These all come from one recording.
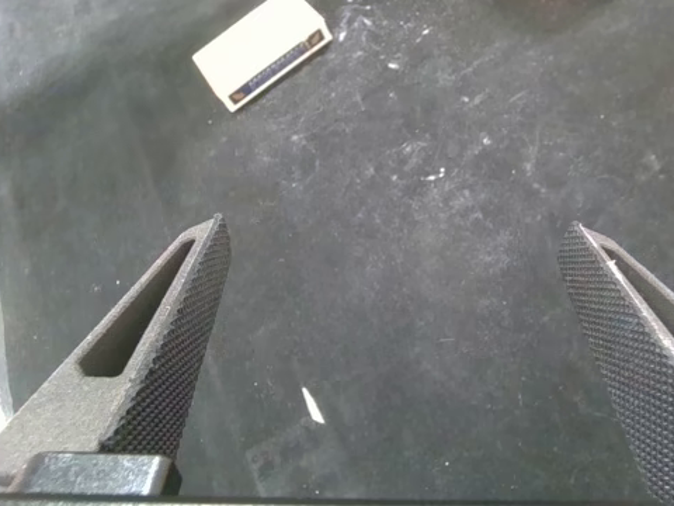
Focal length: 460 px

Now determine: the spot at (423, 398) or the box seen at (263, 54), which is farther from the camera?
the box seen at (263, 54)

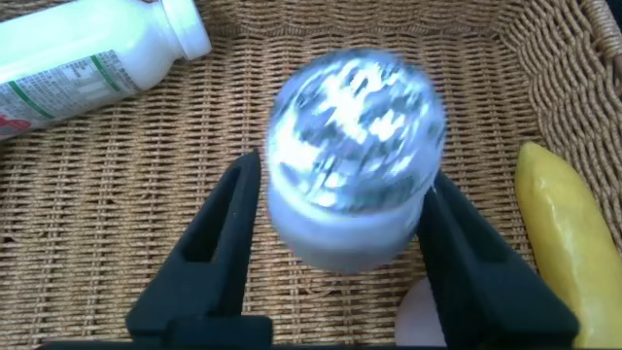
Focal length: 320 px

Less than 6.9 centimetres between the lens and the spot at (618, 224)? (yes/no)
no

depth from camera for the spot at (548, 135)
21.5 centimetres

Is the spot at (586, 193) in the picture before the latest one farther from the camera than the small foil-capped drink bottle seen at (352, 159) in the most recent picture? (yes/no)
yes

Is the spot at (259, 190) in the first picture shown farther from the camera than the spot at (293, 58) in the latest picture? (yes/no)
yes

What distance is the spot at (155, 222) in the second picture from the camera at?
19.5 centimetres

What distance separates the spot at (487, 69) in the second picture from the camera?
24.0 centimetres

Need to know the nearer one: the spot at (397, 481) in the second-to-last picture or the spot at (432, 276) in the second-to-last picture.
the spot at (397, 481) in the second-to-last picture

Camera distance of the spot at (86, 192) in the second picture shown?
19.8 centimetres

